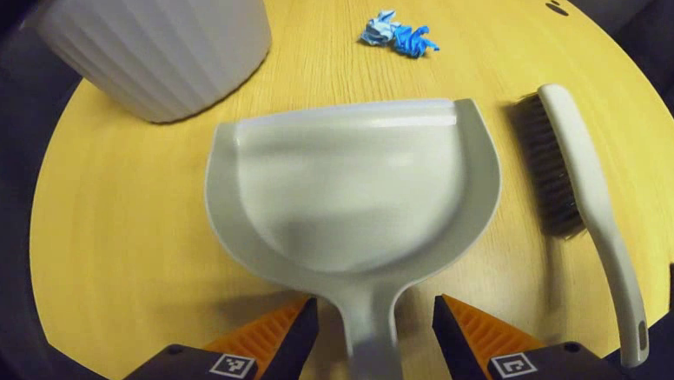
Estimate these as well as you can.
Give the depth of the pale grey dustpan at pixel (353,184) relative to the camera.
7.4in
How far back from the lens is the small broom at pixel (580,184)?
5.1in
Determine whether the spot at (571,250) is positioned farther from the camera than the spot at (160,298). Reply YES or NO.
NO
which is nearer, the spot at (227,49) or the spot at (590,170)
the spot at (590,170)
